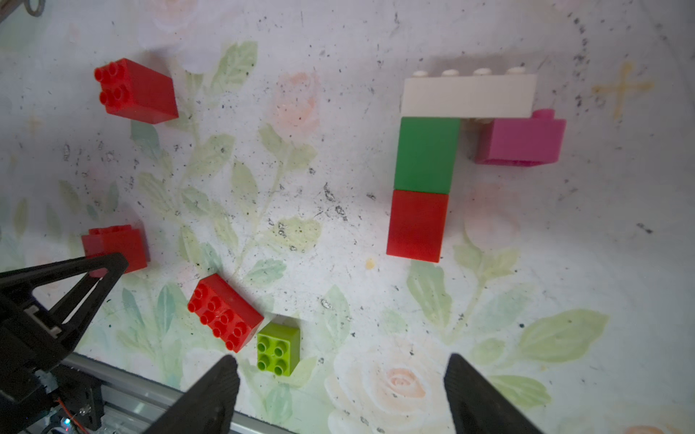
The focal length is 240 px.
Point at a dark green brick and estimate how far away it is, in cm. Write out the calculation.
Position in the image: (428, 139)
Edge pixels: (397, 151), (454, 157)
Size in the image = sqrt((454 - 397)^2 + (157 - 151)^2) = 57 px
Physical size ≈ 3.1 cm
Distance from the camera = focal length * physical size / size in the image = 240 * 3.1 / 57 = 13.1 cm
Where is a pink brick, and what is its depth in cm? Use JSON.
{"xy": [517, 142], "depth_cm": 12.6}
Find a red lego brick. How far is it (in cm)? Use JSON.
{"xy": [136, 95], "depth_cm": 19.1}
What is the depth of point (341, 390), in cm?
21.4
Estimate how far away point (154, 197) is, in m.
0.245
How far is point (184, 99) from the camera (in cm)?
21.8
